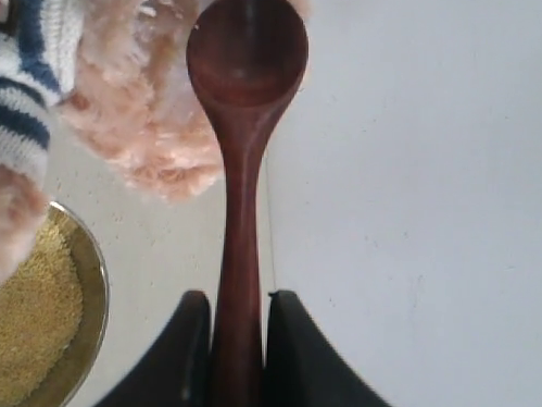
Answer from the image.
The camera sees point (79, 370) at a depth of 31 cm.
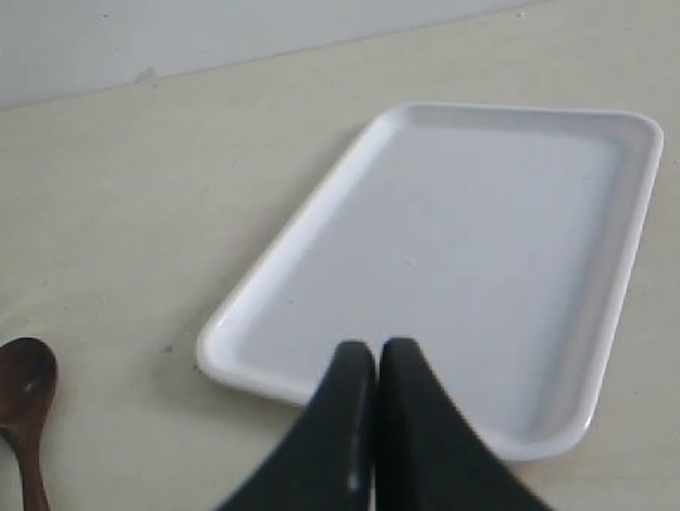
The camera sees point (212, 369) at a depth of 37 cm.
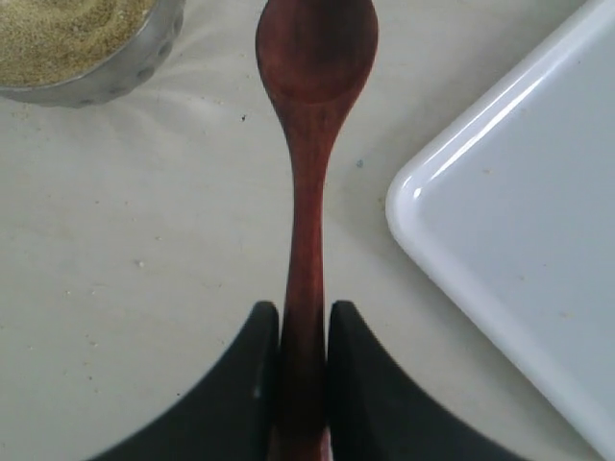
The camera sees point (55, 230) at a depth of 29 cm.
